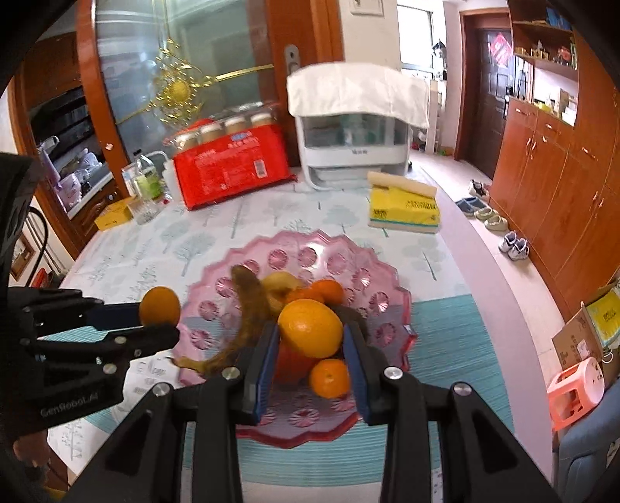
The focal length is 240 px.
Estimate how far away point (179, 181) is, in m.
0.512
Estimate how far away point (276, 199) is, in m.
0.539
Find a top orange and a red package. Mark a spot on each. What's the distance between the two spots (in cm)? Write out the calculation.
Top orange: pixel (330, 289), depth ~ 27.8 cm
Red package: pixel (248, 159), depth ~ 52.1 cm
Offset across the image ~ 33.5 cm
Depth offset = 52.1 - 27.8 = 24.3 cm
Distance = sqrt(offset across the image**2 + depth offset**2) = sqrt(33.5**2 + 24.3**2) = 41.4 cm
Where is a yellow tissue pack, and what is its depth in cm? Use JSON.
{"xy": [397, 208], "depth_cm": 39.1}
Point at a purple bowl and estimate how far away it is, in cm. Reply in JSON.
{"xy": [298, 416], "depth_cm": 19.2}
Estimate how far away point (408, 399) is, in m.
0.062
